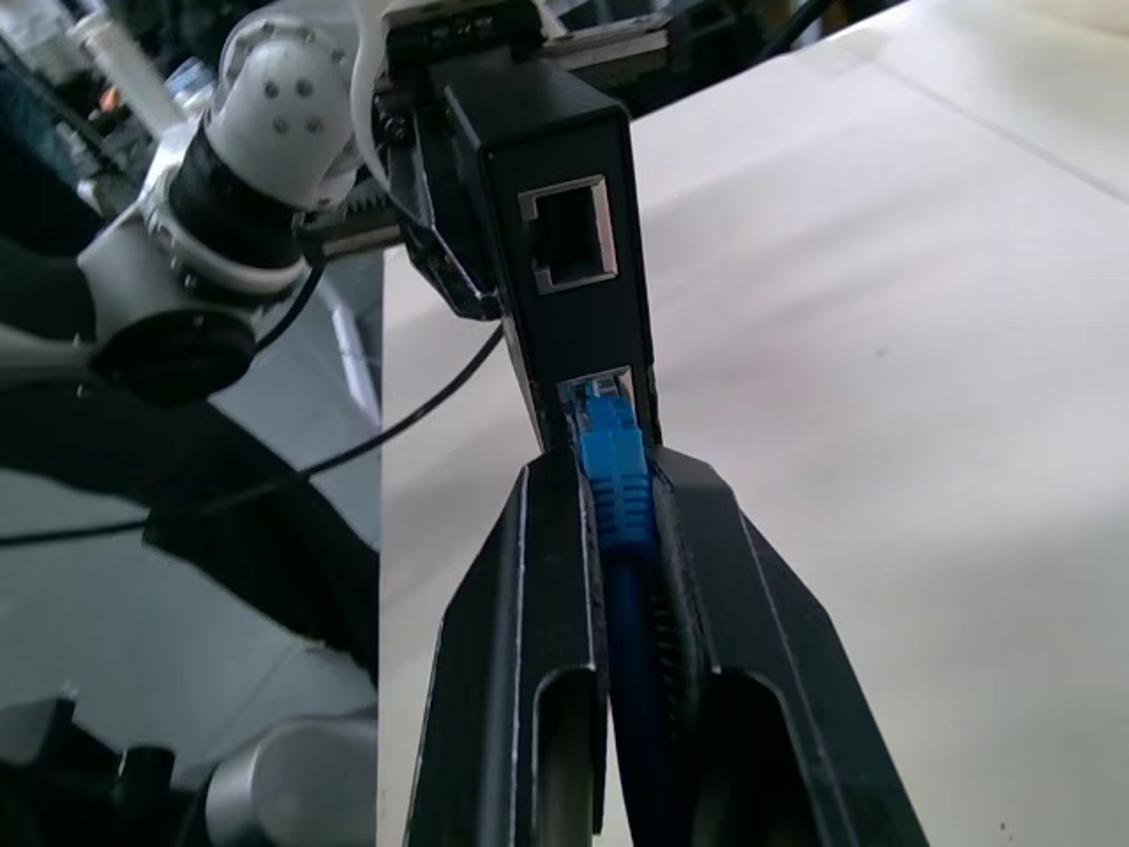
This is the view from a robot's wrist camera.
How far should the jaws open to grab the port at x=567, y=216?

Roughly 1.2 cm

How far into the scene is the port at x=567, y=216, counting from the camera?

Roughly 10.3 cm

